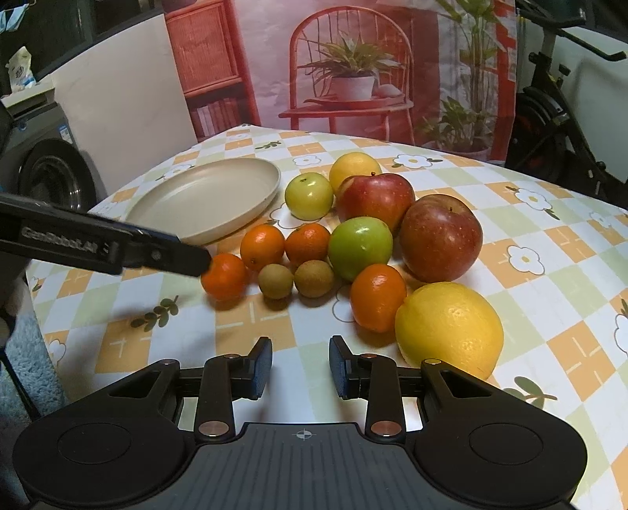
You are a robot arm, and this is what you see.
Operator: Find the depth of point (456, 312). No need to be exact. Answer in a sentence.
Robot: I'd say 128 millimeters.
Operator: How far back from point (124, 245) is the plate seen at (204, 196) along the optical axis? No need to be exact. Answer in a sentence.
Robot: It's 248 millimeters deeper.
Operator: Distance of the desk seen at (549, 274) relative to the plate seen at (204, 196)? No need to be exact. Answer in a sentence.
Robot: My estimate is 397 millimeters.
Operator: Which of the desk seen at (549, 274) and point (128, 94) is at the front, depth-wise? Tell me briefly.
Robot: Closer: the desk seen at (549, 274)
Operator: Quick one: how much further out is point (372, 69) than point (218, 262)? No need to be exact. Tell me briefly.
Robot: Estimated 533 millimeters.
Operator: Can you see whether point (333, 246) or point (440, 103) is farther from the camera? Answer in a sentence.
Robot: Point (440, 103) is the more distant one.
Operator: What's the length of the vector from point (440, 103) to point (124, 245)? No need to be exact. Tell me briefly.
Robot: Just about 1098 millimeters.
